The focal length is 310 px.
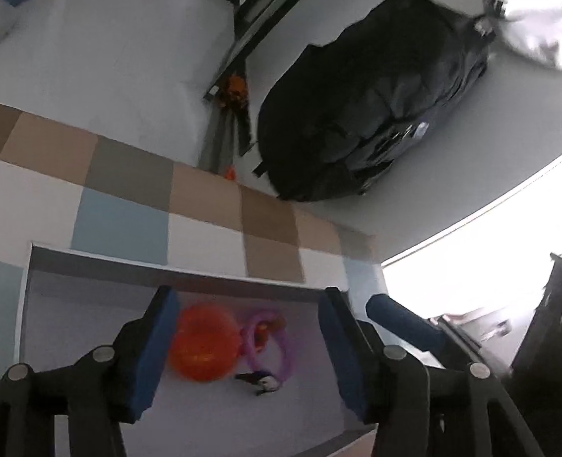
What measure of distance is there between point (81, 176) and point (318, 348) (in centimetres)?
19.8

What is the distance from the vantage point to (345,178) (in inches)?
18.85

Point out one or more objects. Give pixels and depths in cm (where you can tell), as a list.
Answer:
- grey open tray (147, 271): 11.3 cm
- purple ring (268, 343)
- red round badge (201, 350): 14.5 cm
- black backpack (372, 119): 41.9 cm

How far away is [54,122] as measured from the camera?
0.162 metres

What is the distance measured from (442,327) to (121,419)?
0.198m

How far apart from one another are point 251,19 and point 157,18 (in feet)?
2.215

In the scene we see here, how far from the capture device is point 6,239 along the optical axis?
11.4cm

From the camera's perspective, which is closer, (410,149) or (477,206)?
(477,206)

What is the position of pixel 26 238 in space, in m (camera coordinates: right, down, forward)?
(-0.137, 0.007, 0.124)

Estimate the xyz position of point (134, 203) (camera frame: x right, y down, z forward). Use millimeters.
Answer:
(-97, -17, 187)

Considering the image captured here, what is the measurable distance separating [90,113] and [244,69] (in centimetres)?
72.1

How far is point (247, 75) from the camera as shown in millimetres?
1134

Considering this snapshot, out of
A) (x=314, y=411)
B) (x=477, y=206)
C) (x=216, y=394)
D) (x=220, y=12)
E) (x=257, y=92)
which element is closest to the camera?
(x=216, y=394)

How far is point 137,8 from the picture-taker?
1.036 m

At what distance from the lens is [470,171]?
40.0 cm

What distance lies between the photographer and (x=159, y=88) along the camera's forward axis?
0.895 metres

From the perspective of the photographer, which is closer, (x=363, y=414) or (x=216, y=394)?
(x=363, y=414)

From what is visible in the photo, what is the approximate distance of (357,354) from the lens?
0.082 meters
